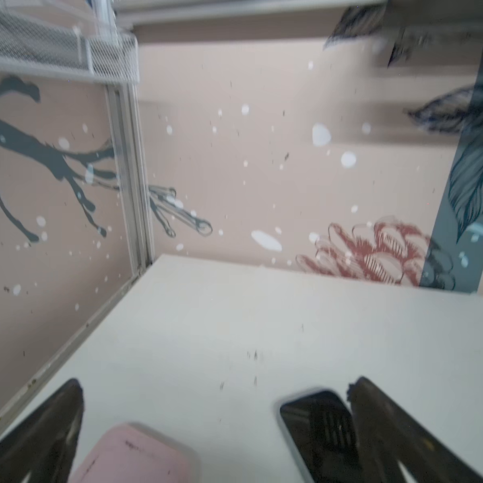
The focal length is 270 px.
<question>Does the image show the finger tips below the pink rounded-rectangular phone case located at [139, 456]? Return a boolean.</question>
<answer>False</answer>
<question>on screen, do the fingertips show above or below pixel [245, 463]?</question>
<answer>Above</answer>
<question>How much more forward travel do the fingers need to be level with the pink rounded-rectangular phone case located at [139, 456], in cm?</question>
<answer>6.3 cm</answer>
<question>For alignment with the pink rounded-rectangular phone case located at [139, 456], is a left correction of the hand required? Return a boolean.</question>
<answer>True</answer>
